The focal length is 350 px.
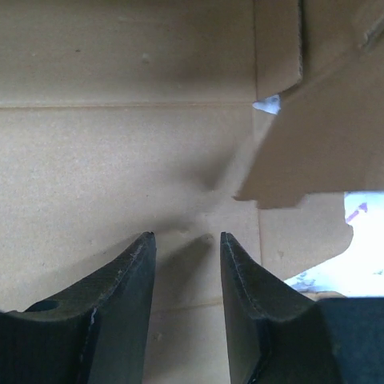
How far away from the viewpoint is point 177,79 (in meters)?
0.154

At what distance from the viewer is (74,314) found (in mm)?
65

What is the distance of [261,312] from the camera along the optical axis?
0.066 m

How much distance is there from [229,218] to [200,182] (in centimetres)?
2.1

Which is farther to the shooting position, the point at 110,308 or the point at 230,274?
the point at 230,274

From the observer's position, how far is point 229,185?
0.159m

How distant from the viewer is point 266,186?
0.144m

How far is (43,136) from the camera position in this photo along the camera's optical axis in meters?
0.143

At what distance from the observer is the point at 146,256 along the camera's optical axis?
0.389ft

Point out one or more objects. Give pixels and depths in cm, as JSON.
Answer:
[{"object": "flat panel", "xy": [54, 160], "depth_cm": 14.4}]

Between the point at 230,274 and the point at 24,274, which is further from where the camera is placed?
the point at 24,274

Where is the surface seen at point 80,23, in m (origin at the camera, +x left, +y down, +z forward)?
(0.046, -0.069, 0.144)

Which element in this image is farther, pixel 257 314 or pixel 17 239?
pixel 17 239

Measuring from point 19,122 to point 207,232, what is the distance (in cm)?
9.1

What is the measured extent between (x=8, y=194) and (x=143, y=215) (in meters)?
0.054

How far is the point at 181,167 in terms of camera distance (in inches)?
6.09

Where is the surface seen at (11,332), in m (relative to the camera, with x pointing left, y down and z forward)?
(0.021, 0.016, 0.041)

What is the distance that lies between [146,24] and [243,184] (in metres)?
0.081
